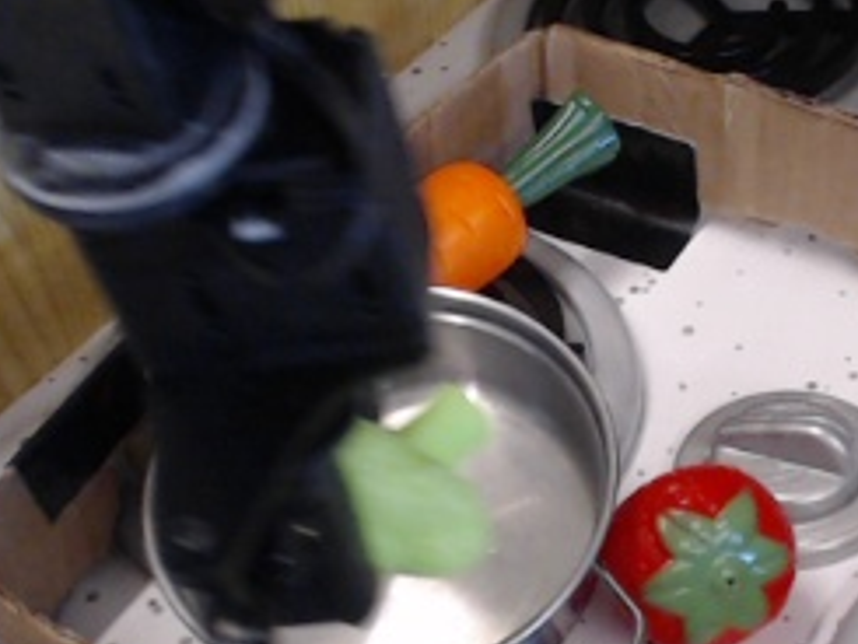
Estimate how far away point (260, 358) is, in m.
0.334
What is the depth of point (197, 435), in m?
0.328
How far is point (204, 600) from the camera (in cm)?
33.0
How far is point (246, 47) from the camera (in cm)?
29.4
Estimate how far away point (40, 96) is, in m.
0.292
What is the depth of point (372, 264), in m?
0.316
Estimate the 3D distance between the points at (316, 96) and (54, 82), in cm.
3.7
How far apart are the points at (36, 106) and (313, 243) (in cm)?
4.3
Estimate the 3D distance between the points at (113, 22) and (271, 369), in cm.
7.1
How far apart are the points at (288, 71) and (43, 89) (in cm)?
3.5
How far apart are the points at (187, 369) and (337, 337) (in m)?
0.026
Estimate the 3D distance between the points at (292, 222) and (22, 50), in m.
0.044
